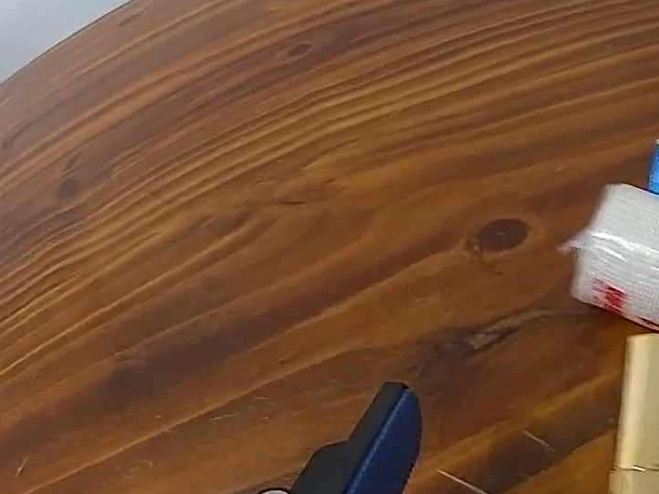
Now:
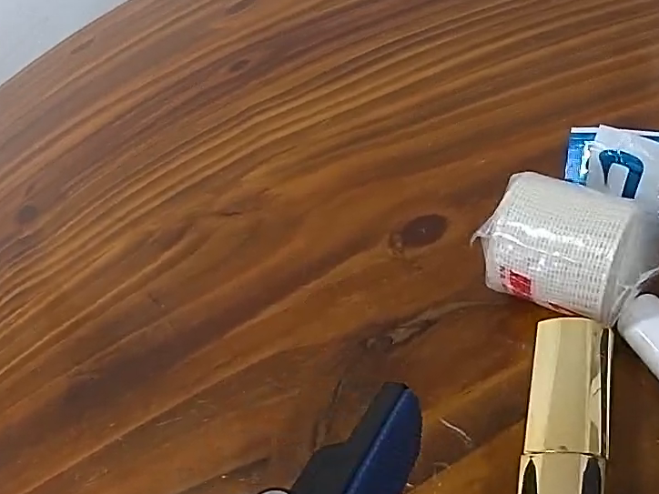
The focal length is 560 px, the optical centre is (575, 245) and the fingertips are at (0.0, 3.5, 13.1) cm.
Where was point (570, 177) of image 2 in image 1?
[658, 191]
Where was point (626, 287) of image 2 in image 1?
out of view
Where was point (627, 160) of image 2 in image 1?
out of view
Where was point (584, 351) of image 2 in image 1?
out of view
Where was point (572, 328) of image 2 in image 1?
out of view
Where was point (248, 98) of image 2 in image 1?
[309, 84]
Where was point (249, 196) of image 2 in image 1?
[313, 185]
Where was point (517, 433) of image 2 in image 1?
[603, 447]
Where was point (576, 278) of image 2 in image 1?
out of view
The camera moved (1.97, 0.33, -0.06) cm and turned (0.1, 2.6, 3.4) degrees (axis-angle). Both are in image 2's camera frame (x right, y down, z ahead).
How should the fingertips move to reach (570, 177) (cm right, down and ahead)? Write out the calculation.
Match in image 1: (658, 191)
Lens distortion: small
With the camera's turn undone = (658, 191) rotated by (-0.1, -2.6, -3.4) degrees = (629, 188)
Disparity in x = 629 - 570 = 59 px
Pixels from centre = 629 - 575 = 54 px
Depth = (focal length * move right - pixels from centre * move ahead) / disparity = (560 * 1.97 - 54 * (-0.06)) / 59 = (1103.2 - (-3.24)) / 59 = 1106.44 / 59 = 18.8 cm
Right of the camera = (x - centre x) * depth / focal length = (570 - 575) * 18.8 / 560 = -0.2 cm
Down from the camera = (y - centre y) * depth / focal length = (177 - 245) * 18.8 / 560 = -2.3 cm
Offset = (right, down, depth) - fingertips = (-0.2, -2.3, 18.8) - (0.0, 3.5, 13.1) = (-0.2, -5.8, 5.7) cm
Is that point where the fingertips would close? no
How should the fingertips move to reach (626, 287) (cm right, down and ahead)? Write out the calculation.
Match in image 1: out of view, so can't triangulate
Depth by eye: about 14.8 cm
Right of the camera = (x - centre x) * depth / focal length = (626 - 575) * 14.8 / 560 = 1.3 cm
Down from the camera = (y - centre y) * depth / focal length = (287 - 245) * 14.8 / 560 = 1.1 cm
Offset = (right, down, depth) - fingertips = (1.3, 1.1, 14.8) - (0.0, 3.5, 13.1) = (1.3, -2.4, 1.7) cm
Is that point where the fingertips would close? no
